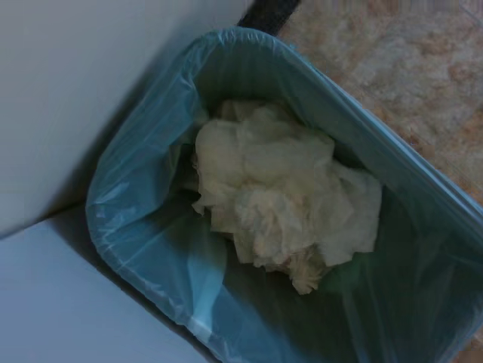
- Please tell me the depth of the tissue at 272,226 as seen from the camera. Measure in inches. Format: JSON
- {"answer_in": 23.6}
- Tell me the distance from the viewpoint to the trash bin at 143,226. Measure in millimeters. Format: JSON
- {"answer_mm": 501}
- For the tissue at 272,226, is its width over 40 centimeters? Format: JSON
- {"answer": false}
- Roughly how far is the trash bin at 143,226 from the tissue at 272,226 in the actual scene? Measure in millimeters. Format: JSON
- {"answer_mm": 178}
